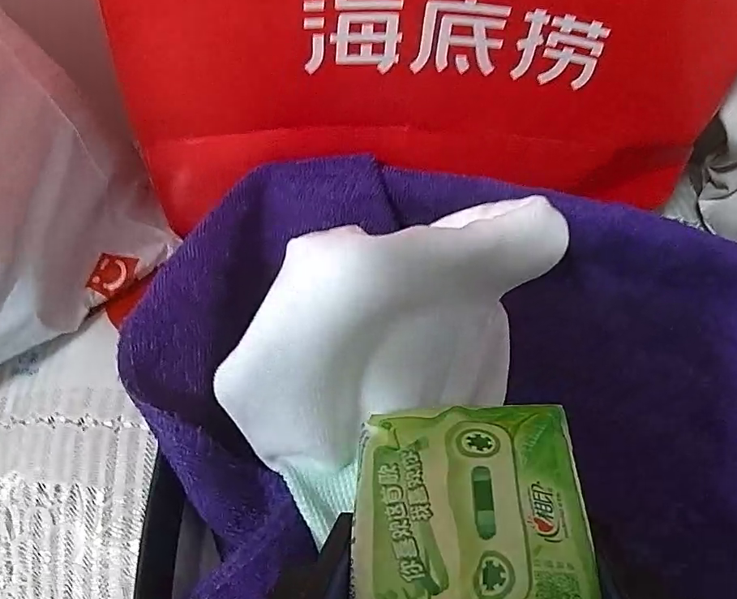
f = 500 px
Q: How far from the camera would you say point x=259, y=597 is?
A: 11.1 cm
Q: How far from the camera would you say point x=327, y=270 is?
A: 10.6 cm
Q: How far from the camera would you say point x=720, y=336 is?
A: 17.9 cm
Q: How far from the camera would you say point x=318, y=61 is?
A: 14.9 cm
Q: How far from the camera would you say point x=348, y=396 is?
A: 11.9 cm
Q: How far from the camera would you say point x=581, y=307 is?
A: 18.6 cm
